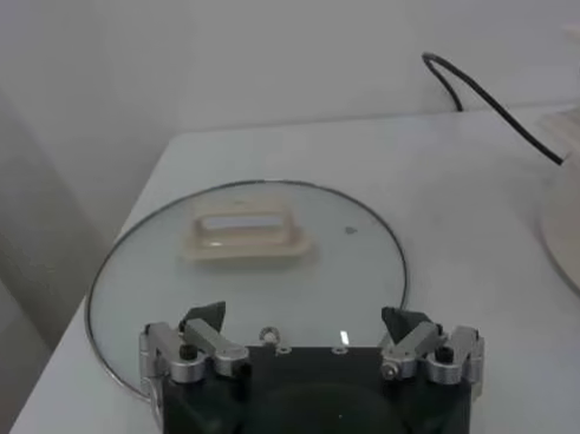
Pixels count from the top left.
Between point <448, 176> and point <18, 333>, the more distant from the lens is point <18, 333>.
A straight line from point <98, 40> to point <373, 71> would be 39 cm long.
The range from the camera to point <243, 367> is 15 cm.
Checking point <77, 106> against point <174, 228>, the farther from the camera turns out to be point <77, 106>.
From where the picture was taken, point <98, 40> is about 54 cm away.
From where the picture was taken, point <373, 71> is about 57 cm away.
